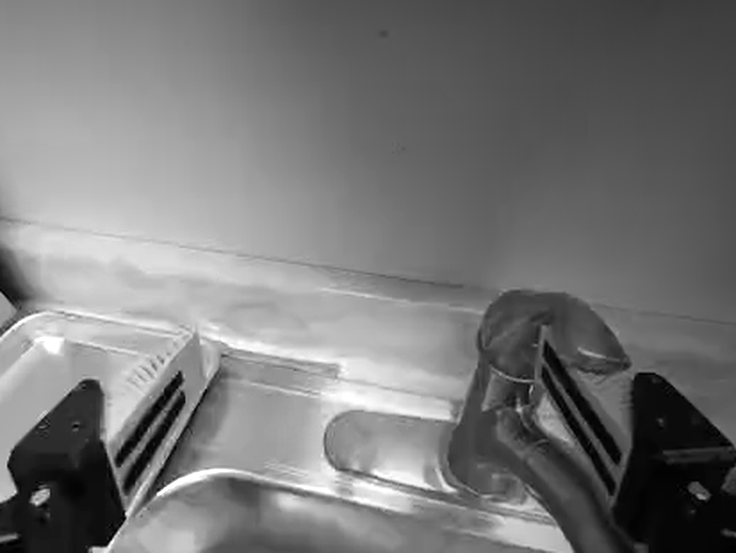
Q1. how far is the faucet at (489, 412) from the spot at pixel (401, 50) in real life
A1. 22.4 centimeters.

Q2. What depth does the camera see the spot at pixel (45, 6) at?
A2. 26.7 centimeters.

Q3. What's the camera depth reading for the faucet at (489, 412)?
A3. 26.0 centimeters.

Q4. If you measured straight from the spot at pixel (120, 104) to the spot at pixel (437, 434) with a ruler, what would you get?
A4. 36.7 centimeters.

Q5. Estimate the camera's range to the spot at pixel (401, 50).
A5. 24.7 centimeters.

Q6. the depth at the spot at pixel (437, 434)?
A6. 37.2 centimeters.

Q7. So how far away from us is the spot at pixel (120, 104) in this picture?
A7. 31.1 centimeters.

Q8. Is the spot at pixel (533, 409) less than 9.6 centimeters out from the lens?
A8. No.

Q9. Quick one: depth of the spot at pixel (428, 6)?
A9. 22.7 centimeters.

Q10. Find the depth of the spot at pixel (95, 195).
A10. 38.5 centimeters.

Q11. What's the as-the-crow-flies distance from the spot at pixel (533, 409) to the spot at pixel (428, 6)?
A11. 23.0 centimeters.

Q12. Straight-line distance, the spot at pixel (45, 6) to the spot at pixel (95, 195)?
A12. 16.3 centimeters.

